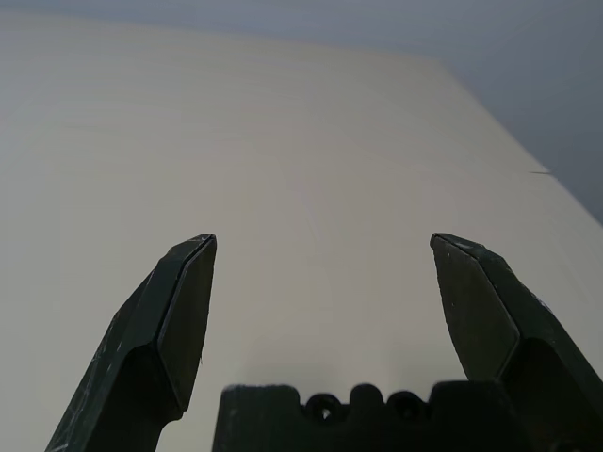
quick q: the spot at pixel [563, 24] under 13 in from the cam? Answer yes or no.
no
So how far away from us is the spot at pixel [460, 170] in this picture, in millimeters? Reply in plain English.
The camera is separated from the spot at pixel [460, 170] by 393 mm.
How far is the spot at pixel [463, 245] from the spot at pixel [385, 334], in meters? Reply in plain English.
Between the spot at pixel [463, 245] and the spot at pixel [385, 334], the distance is 0.128 m.
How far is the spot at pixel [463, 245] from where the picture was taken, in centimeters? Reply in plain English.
From the viewpoint of this photo, the spot at pixel [463, 245] is 10.5 cm away.
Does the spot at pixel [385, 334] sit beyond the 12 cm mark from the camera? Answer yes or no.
yes
